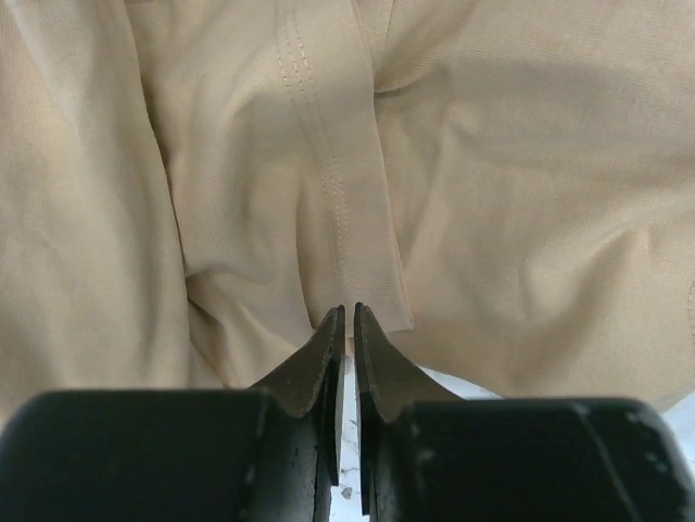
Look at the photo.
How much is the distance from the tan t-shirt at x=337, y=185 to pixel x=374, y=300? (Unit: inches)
approximately 1.7 in
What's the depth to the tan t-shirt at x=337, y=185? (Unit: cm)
approximately 14.6 cm
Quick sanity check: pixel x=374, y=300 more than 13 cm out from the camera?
yep
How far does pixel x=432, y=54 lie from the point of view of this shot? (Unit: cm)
approximately 12.9 cm
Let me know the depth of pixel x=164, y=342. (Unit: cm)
approximately 14.7 cm
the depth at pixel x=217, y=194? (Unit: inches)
approximately 5.4 in
